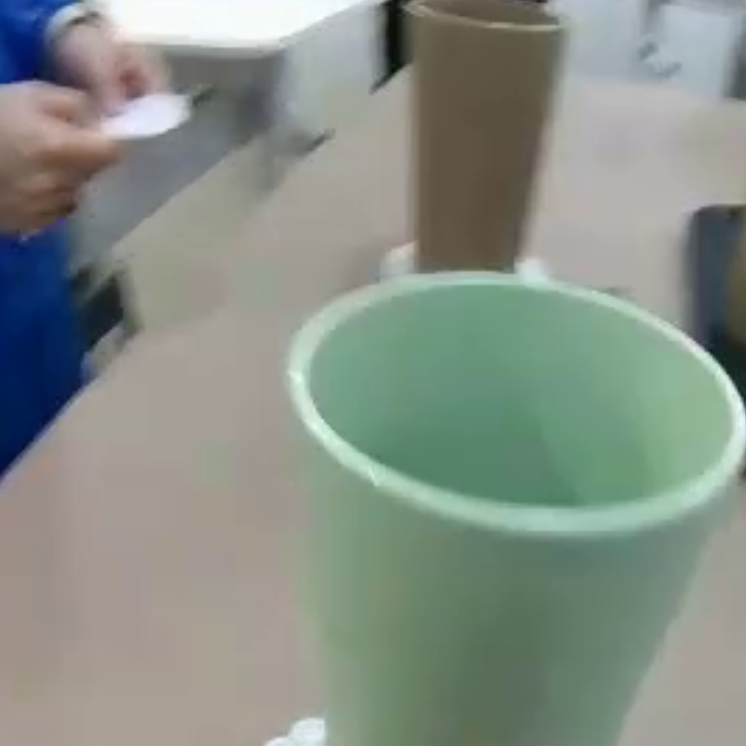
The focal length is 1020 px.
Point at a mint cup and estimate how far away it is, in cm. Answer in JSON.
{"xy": [501, 596], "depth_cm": 17.0}
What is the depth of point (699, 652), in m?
0.365
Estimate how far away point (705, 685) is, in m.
0.350
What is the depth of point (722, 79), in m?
2.127
